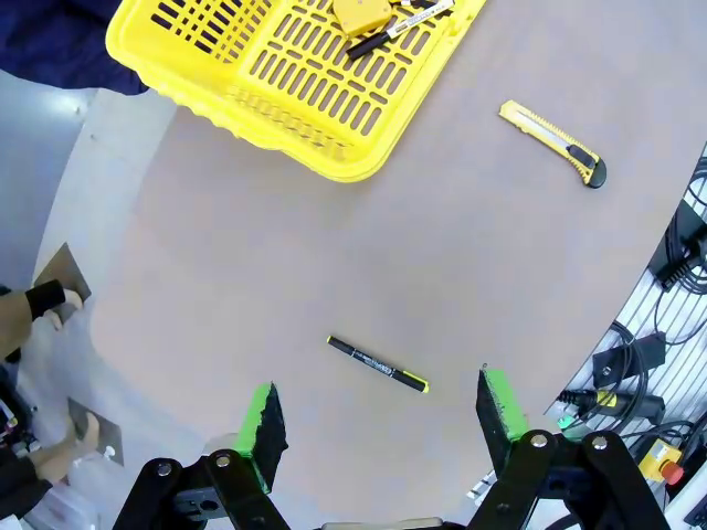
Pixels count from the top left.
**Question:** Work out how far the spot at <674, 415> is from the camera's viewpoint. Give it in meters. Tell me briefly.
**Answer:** 0.565 metres or so.

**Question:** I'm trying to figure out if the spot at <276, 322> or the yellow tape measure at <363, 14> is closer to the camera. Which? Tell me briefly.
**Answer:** The yellow tape measure at <363, 14> is in front.

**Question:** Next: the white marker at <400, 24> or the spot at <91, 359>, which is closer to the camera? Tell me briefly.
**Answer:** The white marker at <400, 24> sits closer.

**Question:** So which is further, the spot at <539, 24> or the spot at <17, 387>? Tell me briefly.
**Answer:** The spot at <17, 387> is further.

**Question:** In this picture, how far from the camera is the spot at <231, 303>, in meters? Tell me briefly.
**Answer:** That's 0.477 metres.

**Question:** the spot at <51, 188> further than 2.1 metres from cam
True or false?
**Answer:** false

